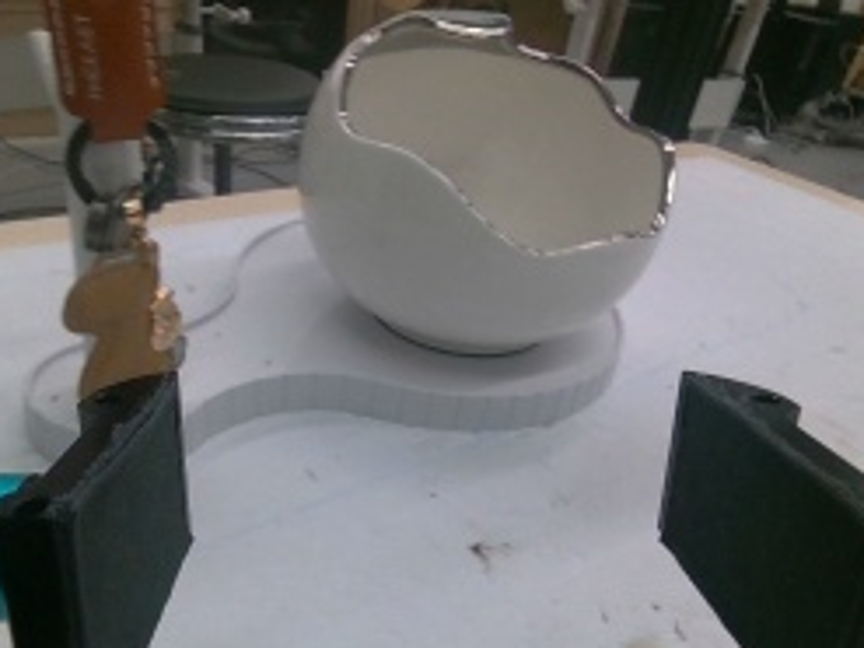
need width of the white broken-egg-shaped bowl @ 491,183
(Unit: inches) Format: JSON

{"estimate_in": 5.0}

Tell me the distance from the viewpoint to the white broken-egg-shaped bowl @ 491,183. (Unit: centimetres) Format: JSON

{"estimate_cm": 33.3}

